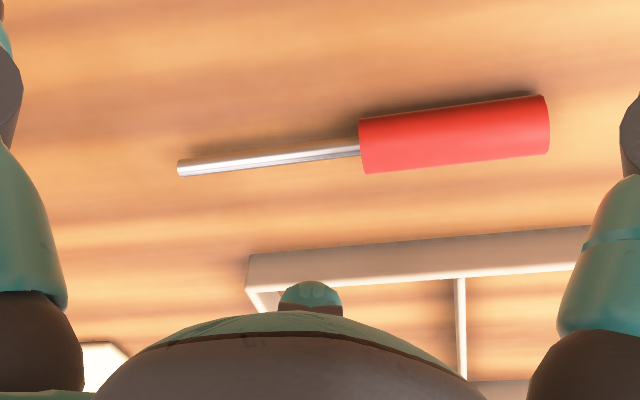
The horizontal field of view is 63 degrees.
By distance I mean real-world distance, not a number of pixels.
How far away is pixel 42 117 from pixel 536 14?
0.569ft

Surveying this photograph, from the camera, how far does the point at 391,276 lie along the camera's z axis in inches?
9.21

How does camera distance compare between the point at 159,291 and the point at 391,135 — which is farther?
the point at 159,291

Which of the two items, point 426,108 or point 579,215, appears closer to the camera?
point 426,108

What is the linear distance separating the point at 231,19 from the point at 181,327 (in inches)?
8.65

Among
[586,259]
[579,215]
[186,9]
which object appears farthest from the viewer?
[579,215]

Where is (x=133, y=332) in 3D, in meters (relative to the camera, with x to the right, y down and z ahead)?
(-0.118, 0.084, 0.333)

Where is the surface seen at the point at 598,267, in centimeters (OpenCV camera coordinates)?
(3.4, 0.8, 6.5)

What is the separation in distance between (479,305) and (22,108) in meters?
0.236

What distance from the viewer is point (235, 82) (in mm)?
179

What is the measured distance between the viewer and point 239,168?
0.637ft

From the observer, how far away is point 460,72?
172mm

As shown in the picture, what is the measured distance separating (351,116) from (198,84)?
54mm

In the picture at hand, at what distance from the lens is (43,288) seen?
63mm

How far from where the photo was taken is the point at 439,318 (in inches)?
11.82

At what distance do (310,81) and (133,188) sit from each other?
9.7cm

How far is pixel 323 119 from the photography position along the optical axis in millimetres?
190

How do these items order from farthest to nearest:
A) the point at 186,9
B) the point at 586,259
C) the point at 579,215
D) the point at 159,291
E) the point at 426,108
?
the point at 159,291 > the point at 579,215 > the point at 426,108 > the point at 186,9 > the point at 586,259

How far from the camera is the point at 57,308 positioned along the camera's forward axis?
0.065 m

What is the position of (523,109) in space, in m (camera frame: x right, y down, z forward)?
(0.065, -0.029, 0.167)

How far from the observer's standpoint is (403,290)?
0.279 metres

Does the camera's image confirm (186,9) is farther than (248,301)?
No

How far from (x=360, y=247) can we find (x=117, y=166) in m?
0.113
